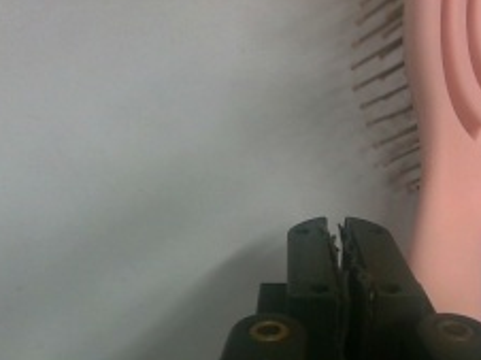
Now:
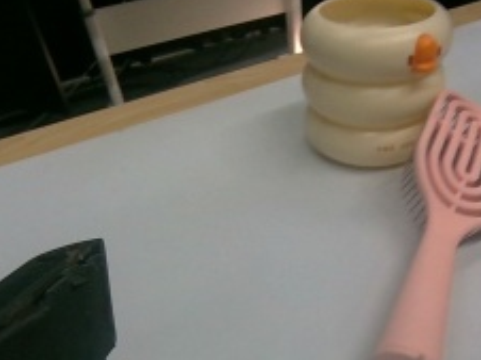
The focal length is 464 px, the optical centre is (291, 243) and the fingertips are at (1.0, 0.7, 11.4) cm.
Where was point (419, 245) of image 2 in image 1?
[416, 242]
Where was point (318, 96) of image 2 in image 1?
out of view
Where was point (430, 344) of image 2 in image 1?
out of view
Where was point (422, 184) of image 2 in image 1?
[425, 71]
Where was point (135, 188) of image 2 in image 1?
out of view
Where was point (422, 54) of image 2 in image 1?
out of view
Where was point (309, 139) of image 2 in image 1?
out of view
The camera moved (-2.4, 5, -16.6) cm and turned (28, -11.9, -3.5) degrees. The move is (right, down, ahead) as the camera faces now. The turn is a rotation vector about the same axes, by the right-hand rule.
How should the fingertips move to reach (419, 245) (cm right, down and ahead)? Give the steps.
Same point in image 1: (416, 242)
Lens distortion: small
Corrected for the turn = (416, 242) rotated by (-28, 11.9, 3.5) degrees = (548, 515)
Shift in y = 515 − 245 = 270 px
Pixels from centre = 515 − 243 = 272 px
Depth = (focal length × move down − pixels from centre × move ahead) / shift = (464 × 5 − 272 × (-16.6)) / 270 = (2320 − (-4515.2)) / 270 = 6835.2 / 270 = 25.3 cm
Right of the camera = (x − centre x) × depth / focal length = (419 − 291) × 25.3 / 464 = 7.0 cm
Down from the camera = (y − centre y) × depth / focal length = (245 − 243) × 25.3 / 464 = 0.1 cm
Offset = (right, down, depth) − fingertips = (7.0, 0.1, 25.3) − (1.0, 0.7, 11.4) = (6.0, -0.6, 13.9) cm
Would closing now pinch that exact spot? no
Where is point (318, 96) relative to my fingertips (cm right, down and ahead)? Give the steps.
Same point in image 1: out of view, so can't triangulate
Depth ≈ 31.8 cm
Right of the camera = (x − centre x) × depth / focal length = (318 − 291) × 31.8 / 464 = 1.9 cm
Down from the camera = (y − centre y) × depth / focal length = (96 − 243) × 31.8 / 464 = -10.1 cm
Offset = (right, down, depth) − fingertips = (1.9, -10.1, 31.8) − (1.0, 0.7, 11.4) = (0.9, -10.8, 20.4) cm
Would closing now pinch that exact spot? no
